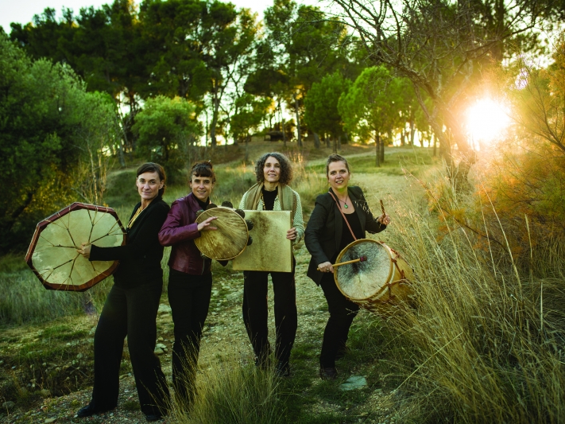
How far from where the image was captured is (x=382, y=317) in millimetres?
3573

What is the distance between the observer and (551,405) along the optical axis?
2.02m

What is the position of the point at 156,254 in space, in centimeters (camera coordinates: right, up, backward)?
(-93, -31, -308)

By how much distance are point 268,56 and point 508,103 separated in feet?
93.7

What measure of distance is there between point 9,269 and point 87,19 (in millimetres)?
24640

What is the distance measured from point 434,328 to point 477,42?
656cm

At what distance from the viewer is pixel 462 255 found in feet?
12.5

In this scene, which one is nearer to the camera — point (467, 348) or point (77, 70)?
point (467, 348)

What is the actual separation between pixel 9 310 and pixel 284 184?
207 inches

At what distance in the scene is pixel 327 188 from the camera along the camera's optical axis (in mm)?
12063

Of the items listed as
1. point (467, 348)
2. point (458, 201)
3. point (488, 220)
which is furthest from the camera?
point (458, 201)

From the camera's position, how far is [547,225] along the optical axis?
11.4 feet

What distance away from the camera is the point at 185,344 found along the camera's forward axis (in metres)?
2.98

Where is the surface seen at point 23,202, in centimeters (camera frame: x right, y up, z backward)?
(-808, 30, -1312)

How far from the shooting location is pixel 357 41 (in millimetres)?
7504

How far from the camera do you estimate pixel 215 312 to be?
5.82 m

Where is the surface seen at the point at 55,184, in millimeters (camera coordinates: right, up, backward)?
(-7388, 879, -13645)

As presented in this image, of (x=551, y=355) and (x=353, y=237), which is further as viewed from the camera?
(x=353, y=237)

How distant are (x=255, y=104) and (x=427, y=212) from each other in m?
22.9

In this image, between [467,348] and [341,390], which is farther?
[341,390]

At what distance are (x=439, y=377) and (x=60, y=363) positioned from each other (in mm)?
3836

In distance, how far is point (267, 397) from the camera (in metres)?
2.71

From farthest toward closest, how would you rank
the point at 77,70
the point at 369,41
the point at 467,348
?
the point at 77,70
the point at 369,41
the point at 467,348
